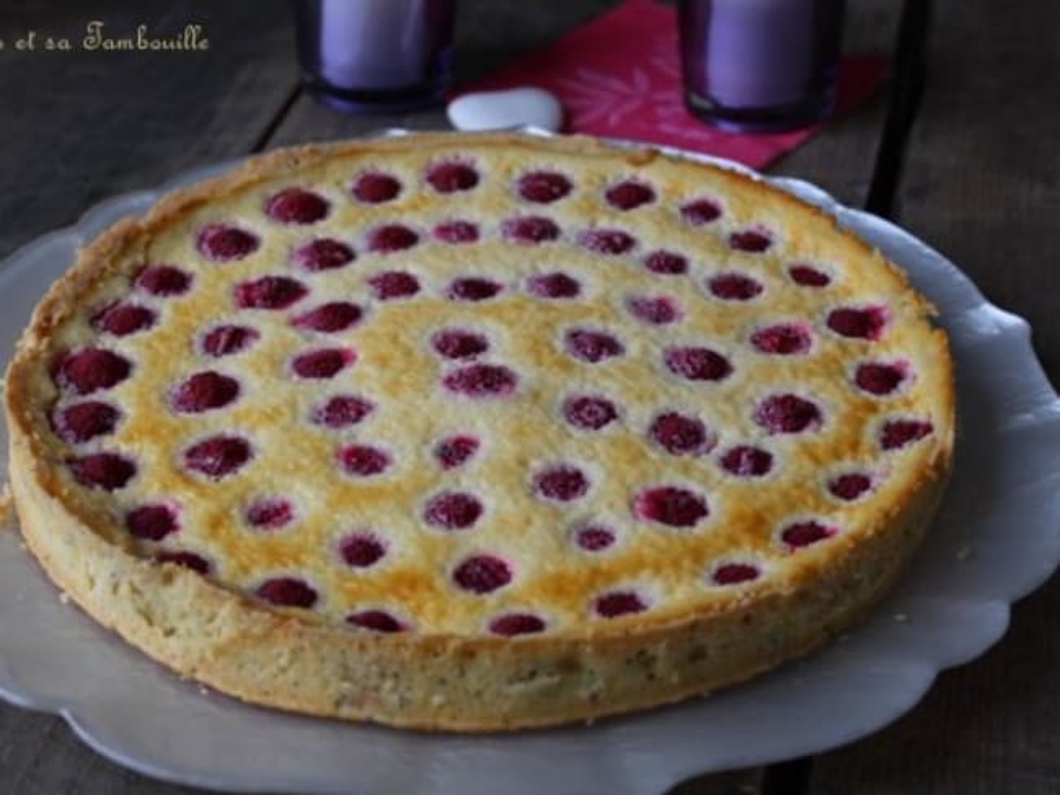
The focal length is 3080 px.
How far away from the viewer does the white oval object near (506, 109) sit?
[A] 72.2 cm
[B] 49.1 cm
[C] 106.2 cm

C

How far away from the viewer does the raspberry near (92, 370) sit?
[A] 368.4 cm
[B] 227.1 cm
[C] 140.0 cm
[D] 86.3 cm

D

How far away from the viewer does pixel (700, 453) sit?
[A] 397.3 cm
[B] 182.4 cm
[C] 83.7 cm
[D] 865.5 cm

C

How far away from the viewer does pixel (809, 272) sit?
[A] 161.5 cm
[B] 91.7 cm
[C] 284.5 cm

B

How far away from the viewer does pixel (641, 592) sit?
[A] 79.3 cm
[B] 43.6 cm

A

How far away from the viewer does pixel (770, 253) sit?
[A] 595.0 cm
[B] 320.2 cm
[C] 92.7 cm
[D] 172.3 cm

C

